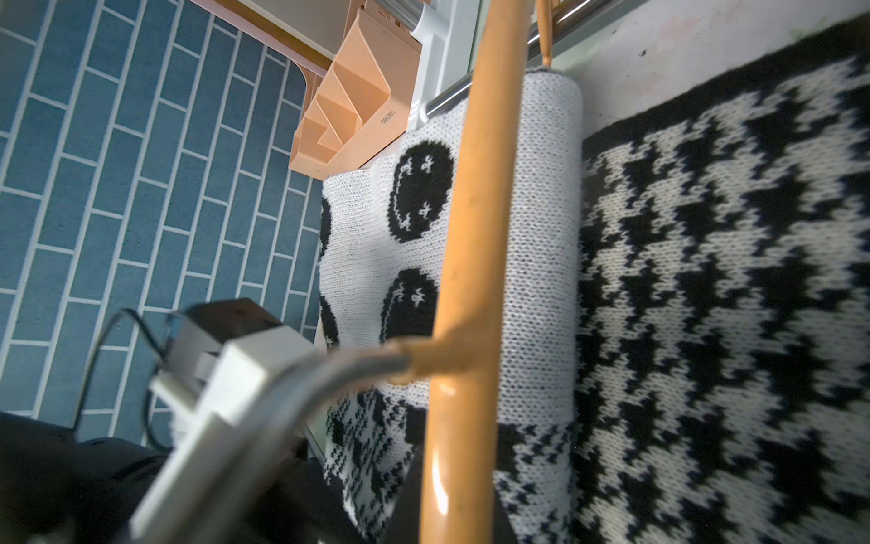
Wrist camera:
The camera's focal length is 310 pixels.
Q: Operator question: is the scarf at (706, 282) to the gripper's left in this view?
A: no
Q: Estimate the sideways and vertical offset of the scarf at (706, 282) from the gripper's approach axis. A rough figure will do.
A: Move the gripper 11 centimetres right and 3 centimetres up.
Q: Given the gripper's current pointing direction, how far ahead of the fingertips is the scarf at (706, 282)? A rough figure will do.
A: Looks like 5 centimetres.
